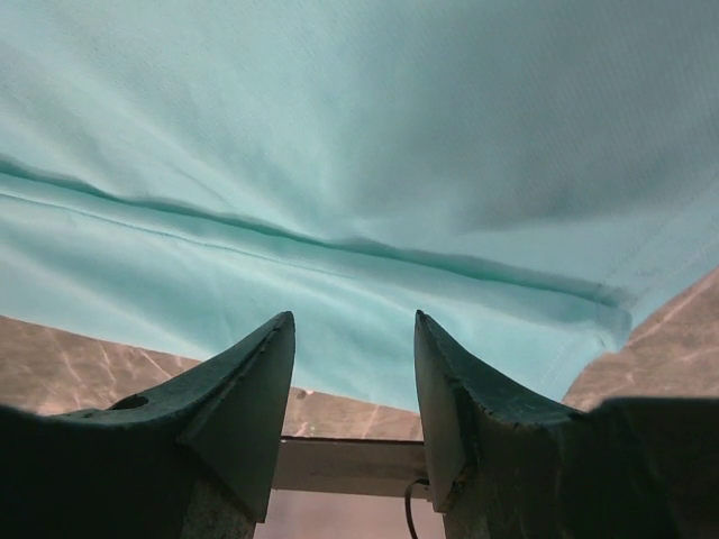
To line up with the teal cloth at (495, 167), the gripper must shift right.
